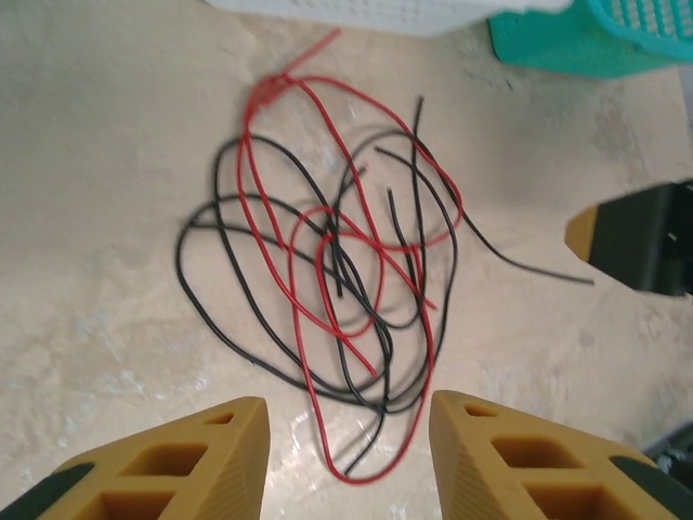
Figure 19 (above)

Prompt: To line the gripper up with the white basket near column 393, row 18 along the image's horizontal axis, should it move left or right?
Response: Right

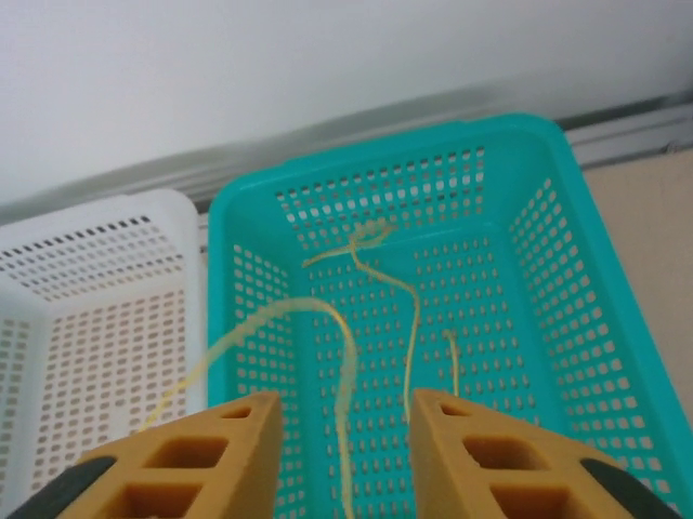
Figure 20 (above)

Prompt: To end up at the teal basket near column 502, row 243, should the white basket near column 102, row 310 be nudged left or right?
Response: Right

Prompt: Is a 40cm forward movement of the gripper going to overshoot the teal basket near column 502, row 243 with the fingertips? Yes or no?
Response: Yes

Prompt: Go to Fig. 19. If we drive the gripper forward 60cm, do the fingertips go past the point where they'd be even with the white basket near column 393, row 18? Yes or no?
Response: Yes

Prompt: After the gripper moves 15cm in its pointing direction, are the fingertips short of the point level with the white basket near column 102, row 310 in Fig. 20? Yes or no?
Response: Yes

